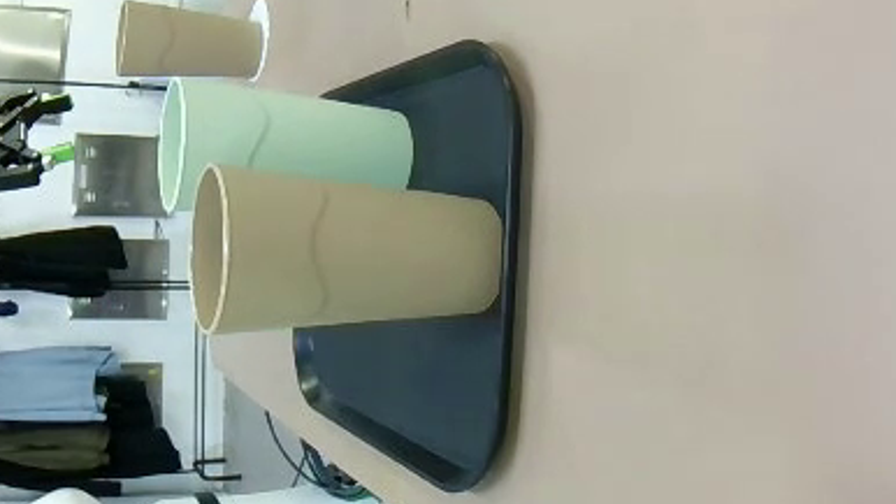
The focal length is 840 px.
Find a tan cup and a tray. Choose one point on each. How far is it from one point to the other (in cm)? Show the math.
Tan cup: at (351, 256), depth ≈ 40.8 cm
Tray: at (442, 400), depth ≈ 51.8 cm
Offset in the image plane ≈ 9.5 cm
Depth offset = 51.8 - 40.8 = 11.0 cm
Straight-line distance = sqrt(offset in the image plane^2 + depth offset^2) = sqrt(9.5^2 + 11.0^2) = 14.5 cm
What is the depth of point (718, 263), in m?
0.314
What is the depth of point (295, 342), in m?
0.743
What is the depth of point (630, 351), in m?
0.364
